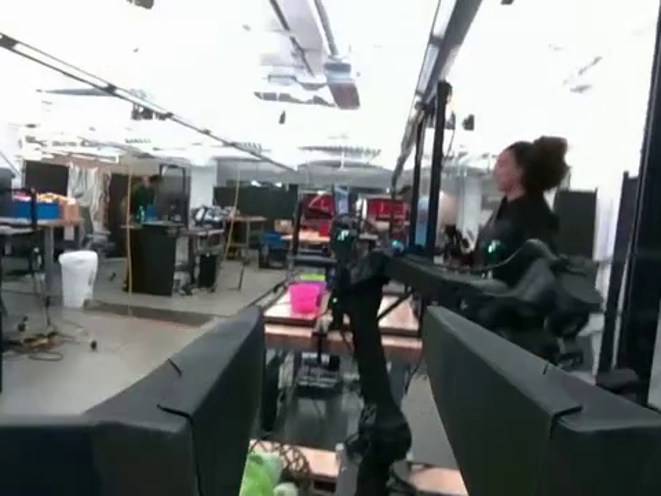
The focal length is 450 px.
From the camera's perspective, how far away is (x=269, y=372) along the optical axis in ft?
7.46

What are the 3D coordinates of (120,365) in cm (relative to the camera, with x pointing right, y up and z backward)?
(-168.4, -94.4, -347.4)

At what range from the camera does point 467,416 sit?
85 mm

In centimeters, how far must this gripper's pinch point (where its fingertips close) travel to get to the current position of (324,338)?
175.8

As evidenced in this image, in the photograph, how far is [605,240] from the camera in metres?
3.78

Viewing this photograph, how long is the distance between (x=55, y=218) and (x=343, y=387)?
3853 millimetres

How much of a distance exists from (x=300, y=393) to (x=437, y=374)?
283.2cm

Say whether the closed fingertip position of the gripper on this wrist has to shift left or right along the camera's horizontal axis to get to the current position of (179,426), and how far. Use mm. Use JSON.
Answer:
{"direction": "left", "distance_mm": 23}

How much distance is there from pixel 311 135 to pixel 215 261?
6.959 feet

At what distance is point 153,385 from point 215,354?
1.3 centimetres

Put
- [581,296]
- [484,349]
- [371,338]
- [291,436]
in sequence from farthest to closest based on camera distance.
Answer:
[291,436], [371,338], [581,296], [484,349]

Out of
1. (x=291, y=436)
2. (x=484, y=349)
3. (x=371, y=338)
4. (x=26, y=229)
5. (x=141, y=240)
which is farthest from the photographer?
(x=141, y=240)

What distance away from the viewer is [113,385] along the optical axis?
3.13 meters

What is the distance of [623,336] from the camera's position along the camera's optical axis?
658 millimetres

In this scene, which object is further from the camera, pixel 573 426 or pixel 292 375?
pixel 292 375

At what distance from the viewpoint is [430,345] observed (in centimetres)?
10.1

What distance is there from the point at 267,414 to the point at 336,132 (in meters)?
4.14

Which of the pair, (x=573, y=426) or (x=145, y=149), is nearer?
(x=573, y=426)

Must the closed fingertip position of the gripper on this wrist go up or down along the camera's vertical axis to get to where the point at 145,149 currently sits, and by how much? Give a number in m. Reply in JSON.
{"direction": "up", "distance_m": 1.321}

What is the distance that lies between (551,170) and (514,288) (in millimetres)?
1627

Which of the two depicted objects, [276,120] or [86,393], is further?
[276,120]

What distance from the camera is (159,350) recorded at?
3885mm

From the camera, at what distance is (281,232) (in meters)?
6.12

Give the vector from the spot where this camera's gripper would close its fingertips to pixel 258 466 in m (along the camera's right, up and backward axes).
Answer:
(-0.112, -0.303, -0.540)

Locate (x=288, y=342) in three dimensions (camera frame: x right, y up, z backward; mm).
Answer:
(-174, -386, -1817)

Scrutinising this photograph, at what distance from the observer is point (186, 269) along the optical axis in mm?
5938

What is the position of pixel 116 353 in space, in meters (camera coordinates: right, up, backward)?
(-1.843, -0.906, -3.727)
